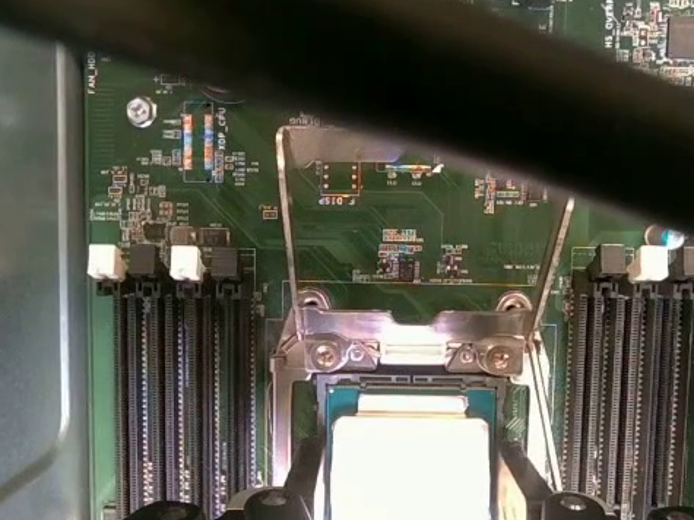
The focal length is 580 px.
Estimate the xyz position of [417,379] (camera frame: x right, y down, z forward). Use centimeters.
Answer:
(1.9, 3.3, 15.8)

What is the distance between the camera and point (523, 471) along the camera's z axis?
134 millimetres

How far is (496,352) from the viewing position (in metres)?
0.157

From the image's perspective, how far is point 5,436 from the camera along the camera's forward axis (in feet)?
0.431

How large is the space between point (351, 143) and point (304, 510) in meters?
0.094

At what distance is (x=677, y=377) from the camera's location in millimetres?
152

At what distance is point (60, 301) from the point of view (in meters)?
0.155

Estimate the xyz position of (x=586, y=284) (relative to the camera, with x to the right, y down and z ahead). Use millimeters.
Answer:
(65, 7, 153)

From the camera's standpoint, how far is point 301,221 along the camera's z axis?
0.522ft

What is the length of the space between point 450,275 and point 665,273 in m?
0.053

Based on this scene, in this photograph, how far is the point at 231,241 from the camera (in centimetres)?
16.1

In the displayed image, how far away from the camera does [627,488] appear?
156 millimetres

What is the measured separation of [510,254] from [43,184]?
123 millimetres

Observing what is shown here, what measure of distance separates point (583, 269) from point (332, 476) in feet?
0.291

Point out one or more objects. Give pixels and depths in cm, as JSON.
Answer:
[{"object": "single cpu", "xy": [411, 504], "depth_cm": 15.2}, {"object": "open socket", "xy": [408, 354], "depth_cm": 15.9}]
